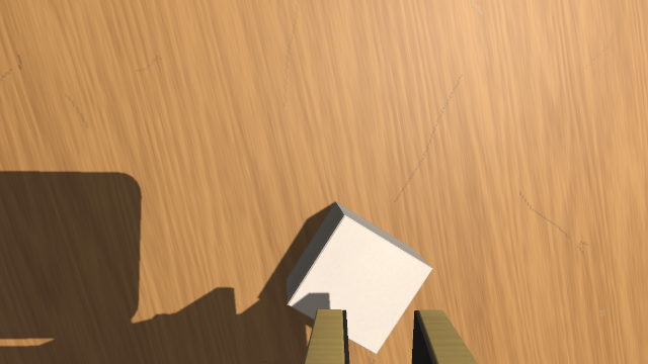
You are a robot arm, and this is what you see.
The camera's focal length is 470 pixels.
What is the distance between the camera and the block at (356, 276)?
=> 135 mm
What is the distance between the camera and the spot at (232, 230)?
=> 153 mm
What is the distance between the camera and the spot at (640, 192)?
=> 165 mm
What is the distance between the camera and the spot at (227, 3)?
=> 144 mm
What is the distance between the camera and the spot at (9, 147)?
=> 144 mm
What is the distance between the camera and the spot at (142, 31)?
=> 143 mm
